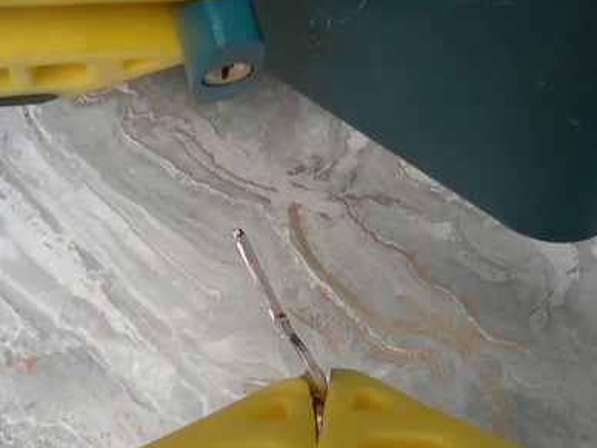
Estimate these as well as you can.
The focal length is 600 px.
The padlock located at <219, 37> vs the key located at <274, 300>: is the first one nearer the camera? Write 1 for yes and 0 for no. 1
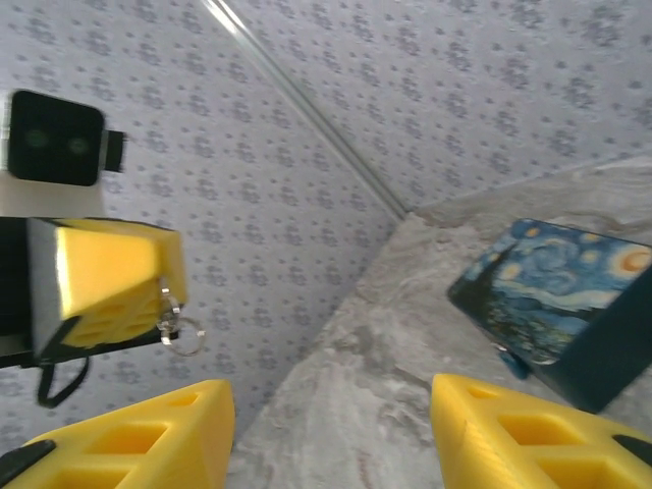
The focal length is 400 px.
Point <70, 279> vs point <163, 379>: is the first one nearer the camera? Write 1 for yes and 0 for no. 1
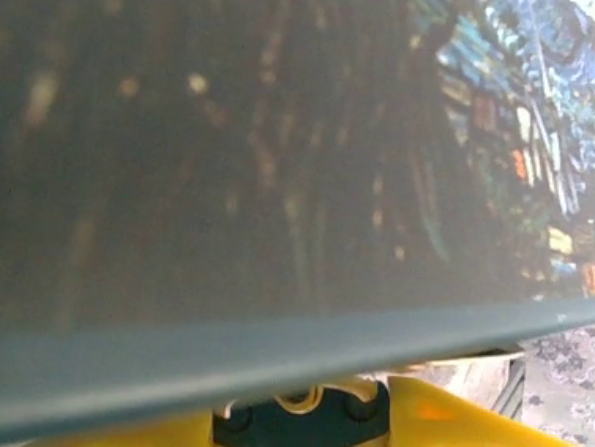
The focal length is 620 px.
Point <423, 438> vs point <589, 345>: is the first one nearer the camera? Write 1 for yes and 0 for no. 1
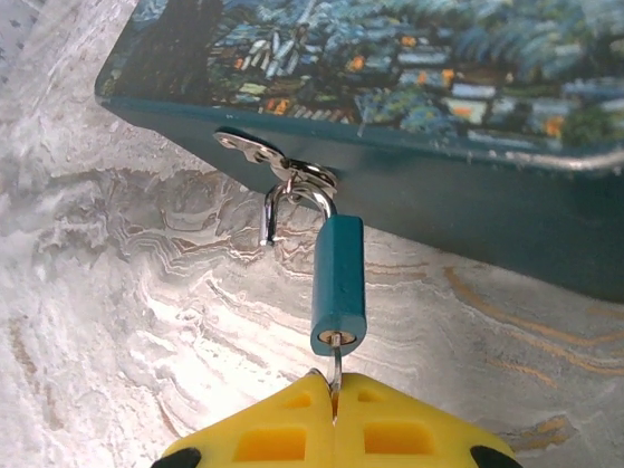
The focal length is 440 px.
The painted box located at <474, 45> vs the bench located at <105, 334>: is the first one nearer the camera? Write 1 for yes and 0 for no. 1
